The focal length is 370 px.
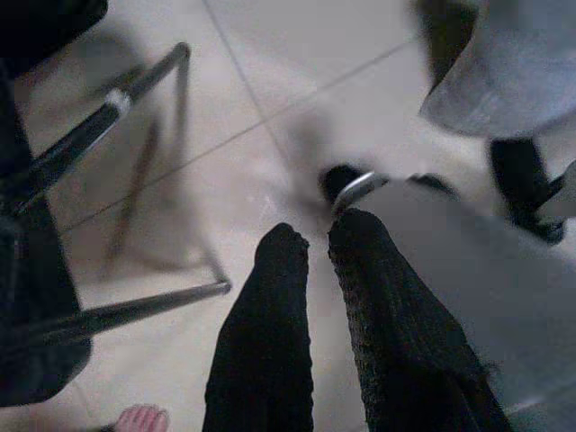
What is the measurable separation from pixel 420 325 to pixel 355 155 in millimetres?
582

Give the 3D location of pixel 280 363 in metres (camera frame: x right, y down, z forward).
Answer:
(-0.002, 0.025, 0.060)

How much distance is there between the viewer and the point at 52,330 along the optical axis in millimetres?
258

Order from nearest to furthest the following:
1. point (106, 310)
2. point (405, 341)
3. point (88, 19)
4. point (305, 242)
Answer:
point (405, 341) → point (305, 242) → point (106, 310) → point (88, 19)

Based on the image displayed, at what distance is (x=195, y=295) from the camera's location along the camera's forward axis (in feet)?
1.698

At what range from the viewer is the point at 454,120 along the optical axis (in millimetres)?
533

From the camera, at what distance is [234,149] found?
0.643 meters

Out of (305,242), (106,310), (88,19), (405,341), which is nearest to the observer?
(405,341)

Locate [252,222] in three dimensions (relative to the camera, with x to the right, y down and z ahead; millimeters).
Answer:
(-67, 14, 662)

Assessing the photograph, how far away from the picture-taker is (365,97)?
59.7 centimetres

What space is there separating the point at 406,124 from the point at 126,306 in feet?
1.625

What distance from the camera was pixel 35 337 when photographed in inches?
9.62

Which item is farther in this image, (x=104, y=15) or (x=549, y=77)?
(x=104, y=15)

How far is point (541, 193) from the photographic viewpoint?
1.908 ft

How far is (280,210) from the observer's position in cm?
65.3

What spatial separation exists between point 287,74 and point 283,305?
0.580 meters

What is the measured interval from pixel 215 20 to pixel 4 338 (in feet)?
1.759

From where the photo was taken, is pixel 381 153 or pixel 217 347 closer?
pixel 217 347

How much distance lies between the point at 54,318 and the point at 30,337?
30 millimetres

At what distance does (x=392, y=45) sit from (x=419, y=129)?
0.459ft

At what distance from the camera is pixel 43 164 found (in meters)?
0.279

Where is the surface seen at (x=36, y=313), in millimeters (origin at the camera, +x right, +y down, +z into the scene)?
(-179, 70, 256)
